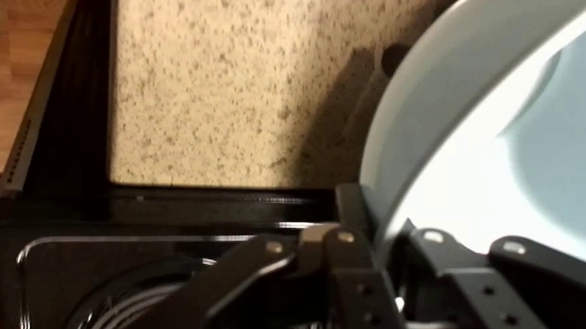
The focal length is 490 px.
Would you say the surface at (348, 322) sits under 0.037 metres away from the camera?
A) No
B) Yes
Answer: A) No
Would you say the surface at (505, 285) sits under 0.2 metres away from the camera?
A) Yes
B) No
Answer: A) Yes
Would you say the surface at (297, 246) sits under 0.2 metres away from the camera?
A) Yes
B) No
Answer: A) Yes
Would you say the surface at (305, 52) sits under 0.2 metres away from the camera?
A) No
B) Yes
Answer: A) No
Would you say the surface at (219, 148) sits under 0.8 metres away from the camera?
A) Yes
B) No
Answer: A) Yes
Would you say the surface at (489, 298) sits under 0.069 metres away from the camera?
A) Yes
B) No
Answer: B) No
